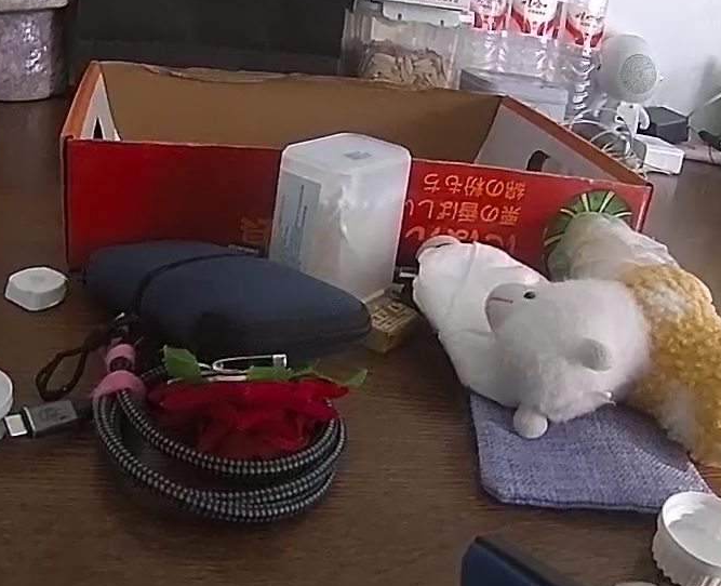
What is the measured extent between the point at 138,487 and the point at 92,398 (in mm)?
45

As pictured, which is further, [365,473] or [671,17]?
[671,17]

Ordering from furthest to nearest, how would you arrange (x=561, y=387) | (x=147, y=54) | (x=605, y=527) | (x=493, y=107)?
(x=147, y=54)
(x=493, y=107)
(x=561, y=387)
(x=605, y=527)

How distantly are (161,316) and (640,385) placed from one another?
0.196m

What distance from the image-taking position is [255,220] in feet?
1.306

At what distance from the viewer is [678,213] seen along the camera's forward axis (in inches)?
26.98

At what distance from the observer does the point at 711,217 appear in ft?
2.302

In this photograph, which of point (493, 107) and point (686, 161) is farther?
point (686, 161)

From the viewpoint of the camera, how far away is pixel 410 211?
41.5 centimetres

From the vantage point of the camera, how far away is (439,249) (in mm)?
389

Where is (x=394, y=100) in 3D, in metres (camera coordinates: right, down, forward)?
(0.029, -0.150, 0.618)

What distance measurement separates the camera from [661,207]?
69.5 cm

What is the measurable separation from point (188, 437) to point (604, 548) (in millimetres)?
150

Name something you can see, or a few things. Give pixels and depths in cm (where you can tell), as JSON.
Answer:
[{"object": "blue-grey cloth", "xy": [578, 462], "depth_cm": 29.9}, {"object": "clear cotton-swab box", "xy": [341, 213]}, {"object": "red flower", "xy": [232, 429], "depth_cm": 25.6}, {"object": "dark pouch", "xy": [232, 294], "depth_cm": 29.0}, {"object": "red cardboard box", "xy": [168, 164], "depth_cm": 37.4}]

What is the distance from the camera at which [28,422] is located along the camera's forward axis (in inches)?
10.19

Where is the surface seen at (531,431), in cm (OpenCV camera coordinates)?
(6.8, 5.3, 31.1)

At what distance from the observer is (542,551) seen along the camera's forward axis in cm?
25.9

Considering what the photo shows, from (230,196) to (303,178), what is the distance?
0.063m
